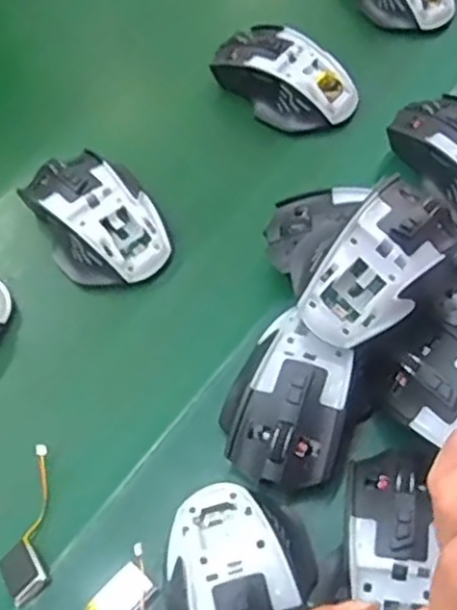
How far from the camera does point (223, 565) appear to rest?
1.127ft

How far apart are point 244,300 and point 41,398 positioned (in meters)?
0.140

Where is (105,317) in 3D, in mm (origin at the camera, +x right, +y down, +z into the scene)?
(-78, 10, 483)

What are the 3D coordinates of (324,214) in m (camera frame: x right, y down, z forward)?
(0.060, -0.055, 0.444)

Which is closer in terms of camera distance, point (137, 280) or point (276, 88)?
point (137, 280)

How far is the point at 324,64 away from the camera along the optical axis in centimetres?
55.0

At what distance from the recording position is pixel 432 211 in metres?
0.405

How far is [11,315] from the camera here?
19.14 inches

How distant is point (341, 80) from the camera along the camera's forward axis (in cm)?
55.0

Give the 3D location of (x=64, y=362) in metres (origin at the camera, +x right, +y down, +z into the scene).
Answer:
(-0.102, 0.038, 0.473)

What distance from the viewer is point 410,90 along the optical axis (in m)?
0.643

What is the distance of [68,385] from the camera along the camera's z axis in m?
0.466

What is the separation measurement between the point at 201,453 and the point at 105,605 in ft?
0.310

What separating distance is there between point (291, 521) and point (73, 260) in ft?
0.735

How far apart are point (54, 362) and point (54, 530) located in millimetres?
110

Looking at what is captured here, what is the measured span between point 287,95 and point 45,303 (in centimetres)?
22.7

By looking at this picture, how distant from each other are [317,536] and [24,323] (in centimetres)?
23.6

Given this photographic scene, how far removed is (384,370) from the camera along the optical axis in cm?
40.9

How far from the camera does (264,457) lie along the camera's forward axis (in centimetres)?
38.1
